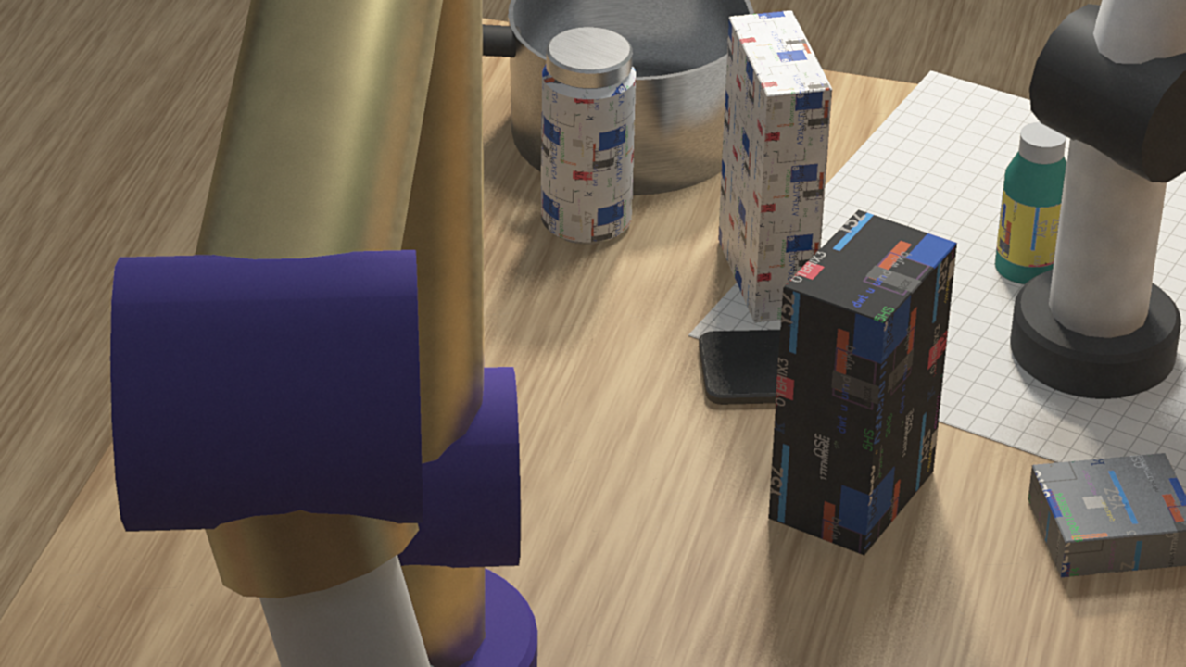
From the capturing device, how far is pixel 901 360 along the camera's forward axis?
5.983 ft

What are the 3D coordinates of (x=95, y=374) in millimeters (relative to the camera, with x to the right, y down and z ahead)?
(-540, 45, 3453)

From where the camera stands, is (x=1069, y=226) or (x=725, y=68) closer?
(x=1069, y=226)

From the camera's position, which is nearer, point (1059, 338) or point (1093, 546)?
point (1093, 546)

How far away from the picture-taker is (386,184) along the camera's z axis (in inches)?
50.33

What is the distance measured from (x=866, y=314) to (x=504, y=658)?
0.916 feet

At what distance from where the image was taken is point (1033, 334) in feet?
6.576

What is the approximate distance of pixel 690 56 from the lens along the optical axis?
229.1 cm

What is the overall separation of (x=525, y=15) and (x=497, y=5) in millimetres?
1877

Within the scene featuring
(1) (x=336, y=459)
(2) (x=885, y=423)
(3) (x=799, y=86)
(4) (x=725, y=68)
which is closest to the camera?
(1) (x=336, y=459)

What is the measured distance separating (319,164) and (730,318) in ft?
2.740

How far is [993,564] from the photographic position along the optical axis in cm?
187.7

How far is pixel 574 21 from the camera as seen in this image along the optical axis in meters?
2.278

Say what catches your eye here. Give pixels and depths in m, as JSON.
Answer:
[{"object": "bottle", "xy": [1031, 205], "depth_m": 2.067}, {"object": "box", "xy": [860, 380], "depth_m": 1.810}]

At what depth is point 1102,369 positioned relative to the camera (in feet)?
6.519

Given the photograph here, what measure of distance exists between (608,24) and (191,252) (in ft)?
4.716

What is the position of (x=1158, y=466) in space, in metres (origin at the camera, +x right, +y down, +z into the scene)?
(0.339, 0.080, 1.907)

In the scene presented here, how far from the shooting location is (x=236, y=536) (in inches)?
48.31
